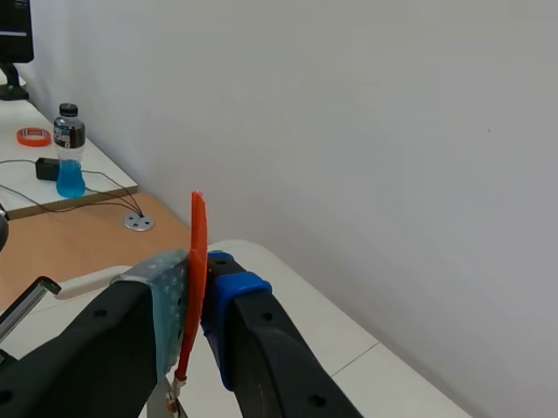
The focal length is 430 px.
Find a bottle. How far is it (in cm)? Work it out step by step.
Pixel: (68, 130)
Endpoints: (69, 103), (69, 197)
Span in pixels = 197 − 103 = 94 px
Physical span ≈ 23.0 cm
Distance from the camera = focal length × physical span / span in pixels = 430 × 23.0 / 94 = 105.2 cm
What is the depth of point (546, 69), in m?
0.47
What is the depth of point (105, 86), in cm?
117.1
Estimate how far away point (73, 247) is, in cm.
93.4
